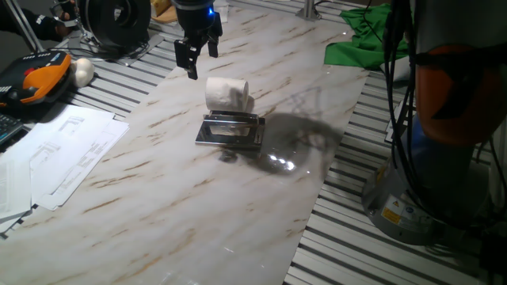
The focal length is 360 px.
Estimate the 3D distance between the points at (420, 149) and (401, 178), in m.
0.066
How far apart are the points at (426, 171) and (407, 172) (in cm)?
3.3
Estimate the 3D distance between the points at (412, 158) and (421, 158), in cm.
1.6
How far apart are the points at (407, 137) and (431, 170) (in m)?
0.075
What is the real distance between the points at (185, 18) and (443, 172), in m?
0.565
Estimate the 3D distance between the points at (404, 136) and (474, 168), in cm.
13.5
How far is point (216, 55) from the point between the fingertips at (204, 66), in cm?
4.5
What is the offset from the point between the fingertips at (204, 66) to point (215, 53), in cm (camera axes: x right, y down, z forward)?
2.2, -3.5, 1.7
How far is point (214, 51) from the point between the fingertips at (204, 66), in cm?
4.6
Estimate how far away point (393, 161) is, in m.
0.707
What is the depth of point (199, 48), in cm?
76.7
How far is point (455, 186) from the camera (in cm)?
66.5
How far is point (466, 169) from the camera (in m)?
0.659
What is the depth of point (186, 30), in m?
0.737
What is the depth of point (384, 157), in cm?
73.8
